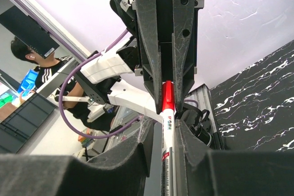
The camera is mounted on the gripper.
### How far laterally do the gripper fingers have to travel to be aligned with the white barrel located at x=167, y=139?
right: 0.4 cm

### what depth is the white barrel located at x=167, y=139 at
~14.7 cm

